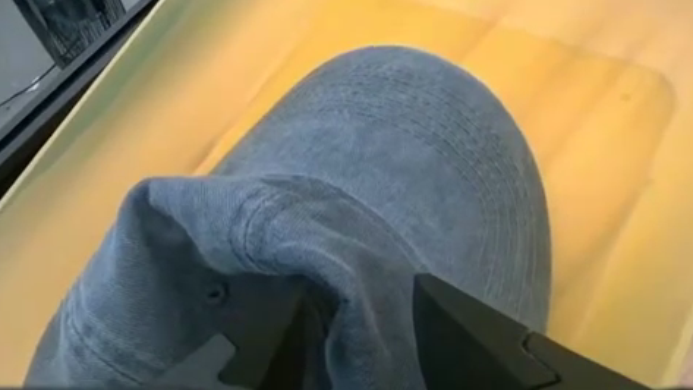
Where along the depth axis is point (x=173, y=266), counting from the camera, in millimeters? Roughly is fine. Answer: 119 millimetres
Tell me how far it is between the grey hat at (x=403, y=153) and point (x=3, y=289). I need it in millimeters. Roughly is fine. Answer: 171 millimetres
What's the camera depth reading for the grey hat at (x=403, y=153), in millimeters? Roughly is fine. Answer: 137 millimetres
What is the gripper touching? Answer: A blue-grey cap
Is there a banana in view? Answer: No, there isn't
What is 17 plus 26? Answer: 43
In three-dimensional space, how far apart are point (x=592, y=371) and point (x=516, y=380), in millimeters? Roughly is fine. Answer: 11 millimetres
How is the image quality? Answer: The photo is fairly bright but a little soft and lacking fine detail.
